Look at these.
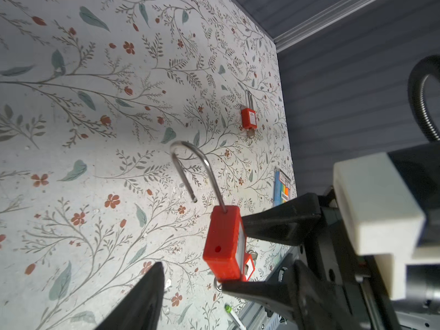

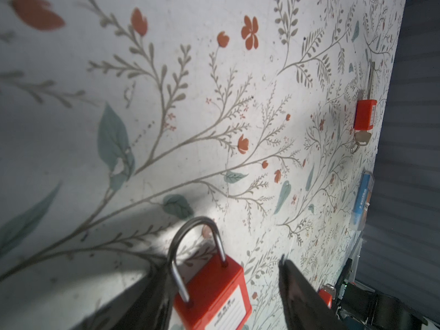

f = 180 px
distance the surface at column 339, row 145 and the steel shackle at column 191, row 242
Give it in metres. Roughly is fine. About 0.26 m
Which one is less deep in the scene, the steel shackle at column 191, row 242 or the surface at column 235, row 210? The steel shackle at column 191, row 242
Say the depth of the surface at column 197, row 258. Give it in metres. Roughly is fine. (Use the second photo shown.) About 0.11 m
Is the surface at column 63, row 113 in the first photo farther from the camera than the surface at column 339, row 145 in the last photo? No
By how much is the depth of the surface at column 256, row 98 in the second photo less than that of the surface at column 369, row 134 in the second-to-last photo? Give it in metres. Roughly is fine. 0.49 m
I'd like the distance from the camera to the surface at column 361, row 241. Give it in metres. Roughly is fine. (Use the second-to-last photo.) About 0.07 m
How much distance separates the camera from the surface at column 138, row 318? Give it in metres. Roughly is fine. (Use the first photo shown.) About 0.07 m
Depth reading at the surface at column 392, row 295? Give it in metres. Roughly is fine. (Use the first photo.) About 0.10 m
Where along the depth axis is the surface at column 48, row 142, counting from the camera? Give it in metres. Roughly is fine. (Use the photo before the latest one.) About 0.19 m
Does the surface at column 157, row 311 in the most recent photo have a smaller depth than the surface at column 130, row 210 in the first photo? Yes
